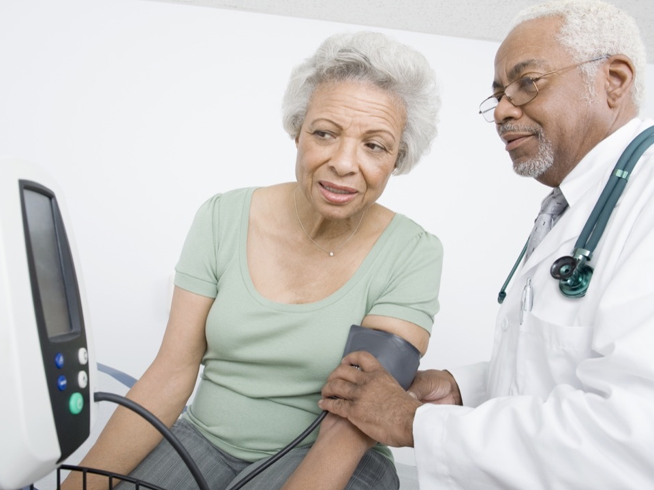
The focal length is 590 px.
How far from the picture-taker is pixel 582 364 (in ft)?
3.01

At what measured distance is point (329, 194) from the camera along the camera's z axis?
1.25 metres

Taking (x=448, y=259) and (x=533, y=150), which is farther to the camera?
(x=448, y=259)

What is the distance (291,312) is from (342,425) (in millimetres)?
266

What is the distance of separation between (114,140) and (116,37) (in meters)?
0.47

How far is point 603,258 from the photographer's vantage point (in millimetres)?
1008

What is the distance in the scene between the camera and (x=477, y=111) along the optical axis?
9.62 feet

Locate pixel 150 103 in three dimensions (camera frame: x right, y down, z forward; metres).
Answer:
(-0.80, -0.64, 2.64)

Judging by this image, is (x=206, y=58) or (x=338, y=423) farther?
(x=206, y=58)

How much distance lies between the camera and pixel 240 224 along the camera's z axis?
1355 millimetres

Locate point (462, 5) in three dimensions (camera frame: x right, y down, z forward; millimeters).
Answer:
(582, -1033, 2607)

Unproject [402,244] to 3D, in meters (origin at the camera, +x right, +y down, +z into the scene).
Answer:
(0.17, 0.00, 1.32)

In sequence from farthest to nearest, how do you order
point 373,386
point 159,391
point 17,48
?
point 17,48
point 159,391
point 373,386

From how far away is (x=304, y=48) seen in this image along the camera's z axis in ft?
9.12

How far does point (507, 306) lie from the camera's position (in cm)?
128

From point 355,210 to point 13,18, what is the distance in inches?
83.6

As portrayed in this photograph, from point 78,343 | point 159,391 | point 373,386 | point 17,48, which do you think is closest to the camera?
point 78,343

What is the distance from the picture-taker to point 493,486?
0.90m

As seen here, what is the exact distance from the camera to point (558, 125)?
127 centimetres

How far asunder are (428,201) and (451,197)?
4.6 inches

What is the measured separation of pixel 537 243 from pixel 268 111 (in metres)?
1.72

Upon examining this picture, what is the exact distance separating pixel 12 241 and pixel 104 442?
741 millimetres

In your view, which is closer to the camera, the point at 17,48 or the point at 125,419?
the point at 125,419
